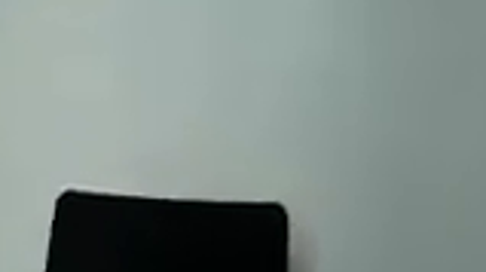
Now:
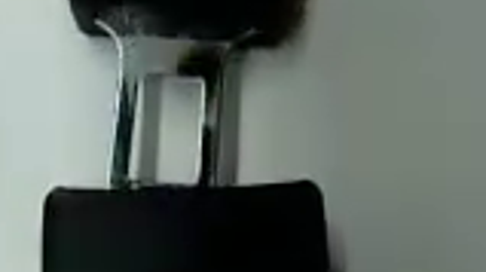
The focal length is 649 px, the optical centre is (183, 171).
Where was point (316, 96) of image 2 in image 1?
[316, 146]
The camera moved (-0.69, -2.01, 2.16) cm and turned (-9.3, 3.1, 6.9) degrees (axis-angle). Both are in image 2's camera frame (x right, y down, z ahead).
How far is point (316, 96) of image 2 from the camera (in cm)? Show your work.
Same point in image 1: (316, 146)
Lens distortion: small
With the camera's turn undone = (316, 146) rotated by (9.3, -3.1, -6.9) degrees = (272, 26)
Parallax in y = 26 - 96 = -70 px
Pixels from centre = 26 - 171 = -145 px
Depth = (focal length · move down - pixels from centre · move ahead) / parallax = (649 · (-2.01) - (-145) · 2.16) / (-70) = (-1304.49 - (-313.2)) / (-70) = -991.29 / (-70) = 14.2 cm
